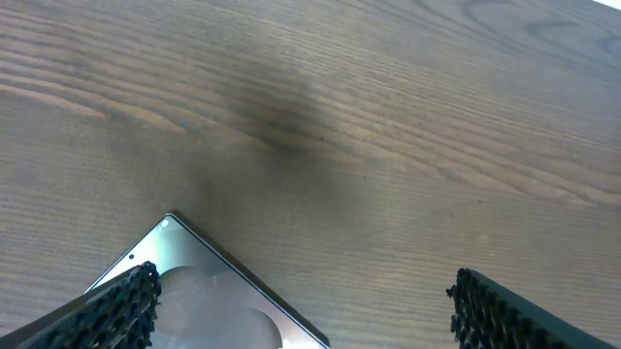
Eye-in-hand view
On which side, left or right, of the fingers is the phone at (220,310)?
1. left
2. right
1. left

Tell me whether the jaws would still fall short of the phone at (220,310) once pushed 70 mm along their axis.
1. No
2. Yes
2. Yes

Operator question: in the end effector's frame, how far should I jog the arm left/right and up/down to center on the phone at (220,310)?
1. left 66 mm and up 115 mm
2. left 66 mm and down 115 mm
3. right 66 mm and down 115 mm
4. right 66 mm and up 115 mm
2. left 66 mm and down 115 mm

